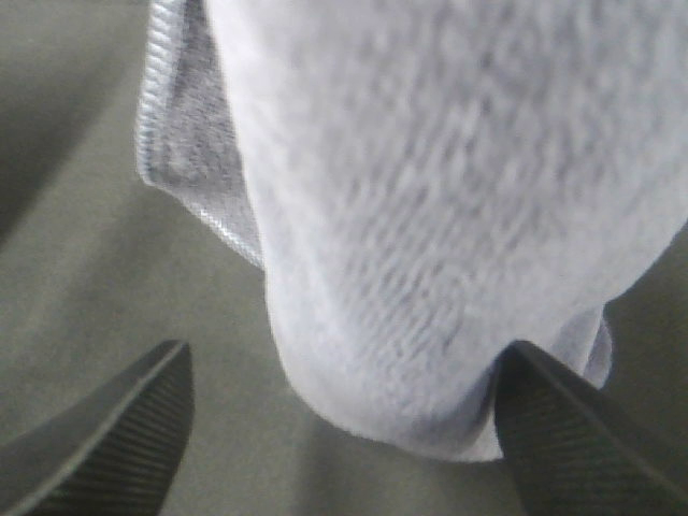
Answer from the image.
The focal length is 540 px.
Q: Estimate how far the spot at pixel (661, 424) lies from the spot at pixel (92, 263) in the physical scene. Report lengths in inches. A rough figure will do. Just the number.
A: 9
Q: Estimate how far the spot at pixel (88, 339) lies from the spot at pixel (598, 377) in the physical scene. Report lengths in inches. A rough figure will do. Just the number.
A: 7
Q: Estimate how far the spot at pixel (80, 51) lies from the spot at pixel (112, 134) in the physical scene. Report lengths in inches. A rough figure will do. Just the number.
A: 3
